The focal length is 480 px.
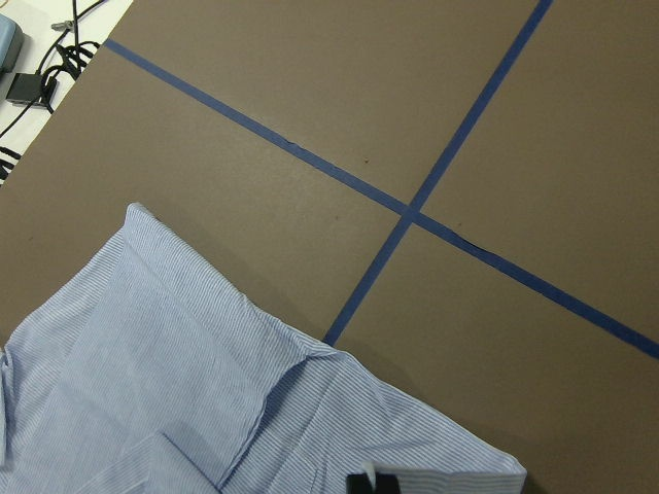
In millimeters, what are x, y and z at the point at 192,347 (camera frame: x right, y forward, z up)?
(-117, 401, -86)

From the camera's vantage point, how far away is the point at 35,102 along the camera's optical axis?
2.202ft

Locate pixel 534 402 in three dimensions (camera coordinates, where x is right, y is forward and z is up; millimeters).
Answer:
(140, 326, -108)

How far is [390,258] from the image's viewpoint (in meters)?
0.378

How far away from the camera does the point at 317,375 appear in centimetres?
36.6

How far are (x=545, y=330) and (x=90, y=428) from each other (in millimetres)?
377

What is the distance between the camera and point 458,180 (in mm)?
380

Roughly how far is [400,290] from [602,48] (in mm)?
250

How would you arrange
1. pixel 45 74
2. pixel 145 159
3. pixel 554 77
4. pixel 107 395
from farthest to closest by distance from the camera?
pixel 45 74, pixel 145 159, pixel 107 395, pixel 554 77

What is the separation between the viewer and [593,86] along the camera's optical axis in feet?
1.214

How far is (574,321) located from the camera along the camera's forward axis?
1.089 feet

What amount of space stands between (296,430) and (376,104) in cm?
27.8

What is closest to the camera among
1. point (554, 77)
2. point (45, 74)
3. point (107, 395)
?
point (554, 77)

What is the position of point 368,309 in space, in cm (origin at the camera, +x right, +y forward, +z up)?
(2.9, 37.3, -5.0)

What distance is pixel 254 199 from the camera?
0.426 meters

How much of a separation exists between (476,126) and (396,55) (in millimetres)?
101

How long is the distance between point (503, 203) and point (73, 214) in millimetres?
406

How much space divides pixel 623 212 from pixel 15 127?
0.755 metres

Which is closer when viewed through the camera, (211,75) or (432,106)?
(432,106)

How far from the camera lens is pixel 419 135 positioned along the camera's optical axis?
15.71 inches

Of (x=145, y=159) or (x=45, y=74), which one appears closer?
(x=145, y=159)

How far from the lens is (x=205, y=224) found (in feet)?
1.422

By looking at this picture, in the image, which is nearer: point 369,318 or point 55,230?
point 369,318
